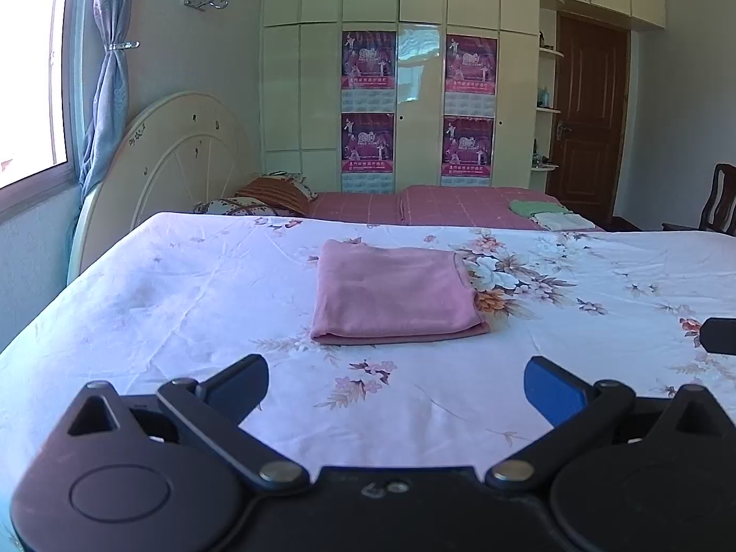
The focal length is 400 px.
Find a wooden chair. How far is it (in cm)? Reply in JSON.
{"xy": [721, 201], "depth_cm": 210.3}
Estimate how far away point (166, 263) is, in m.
0.649
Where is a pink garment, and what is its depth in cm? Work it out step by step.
Location: (393, 296)
Edges: (316, 290), (475, 303)
Apparent size = √((475 - 316)² + (303 - 290)²) = 160 px
Actual size ≈ 22.6 cm
Distance from the camera = focal length × actual size / apparent size = 400 × 22.6 / 160 = 56.5 cm
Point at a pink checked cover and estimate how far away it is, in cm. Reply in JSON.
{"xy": [462, 206], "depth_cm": 200.0}
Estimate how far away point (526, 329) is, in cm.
54.0
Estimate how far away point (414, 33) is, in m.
2.426
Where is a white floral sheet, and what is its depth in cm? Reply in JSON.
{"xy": [198, 288], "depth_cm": 60.4}
